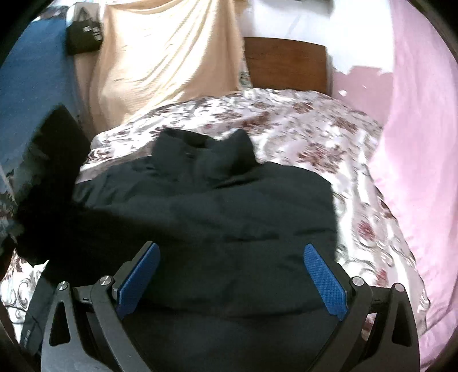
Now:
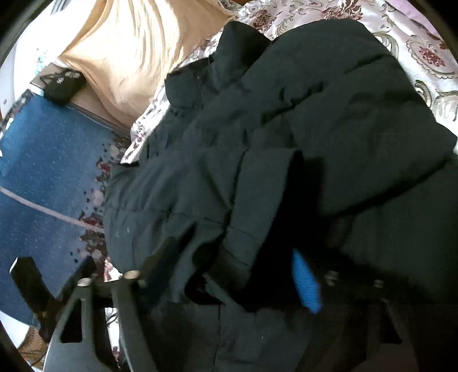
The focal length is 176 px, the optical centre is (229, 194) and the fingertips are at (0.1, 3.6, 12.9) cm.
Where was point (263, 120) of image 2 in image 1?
[225, 239]
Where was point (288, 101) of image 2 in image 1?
[249, 236]
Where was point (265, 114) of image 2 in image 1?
[228, 236]
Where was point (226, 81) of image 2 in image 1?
[207, 175]
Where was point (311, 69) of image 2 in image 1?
[275, 218]
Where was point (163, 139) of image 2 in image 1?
[126, 182]
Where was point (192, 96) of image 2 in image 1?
[173, 165]
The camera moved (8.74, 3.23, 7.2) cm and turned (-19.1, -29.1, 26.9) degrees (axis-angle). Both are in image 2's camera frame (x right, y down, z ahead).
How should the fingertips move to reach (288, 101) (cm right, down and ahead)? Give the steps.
In image 1: (249, 236)
Lens distortion: too large to triangulate
Estimated depth ≈ 15.0 cm
Right of the camera ≈ 5.9 cm
Down from the camera ≈ -9.2 cm
Offset = (right, down, depth) − fingertips = (5.9, -9.2, 15.0) − (0.1, 3.6, 12.9) = (5.8, -12.8, 2.1) cm
Is that point where the fingertips would close? no
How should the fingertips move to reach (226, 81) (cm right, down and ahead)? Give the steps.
In image 1: (207, 175)
Lens distortion: large, but it mostly cancels out here
With the camera's turn undone = (207, 175) rotated by (19.1, 29.1, -26.9) degrees = (276, 100)
Parallax in x = 276 − 226 = 50 px
Pixels from centre = 276 − 229 = 47 px
Depth = (focal length × move right − pixels from centre × move ahead) ÷ parallax = (176 × 8.74 − 47 × 7.2) ÷ 50 = (1538.24 − 338.4) ÷ 50 = 1199.84 ÷ 50 = 24.0 cm
Right of the camera ≈ -0.4 cm
Down from the camera ≈ -18.0 cm
Offset = (right, down, depth) − fingertips = (-0.4, -18.0, 24.0) − (0.1, 3.6, 12.9) = (-0.5, -21.6, 11.1) cm
Is that point where the fingertips would close? no
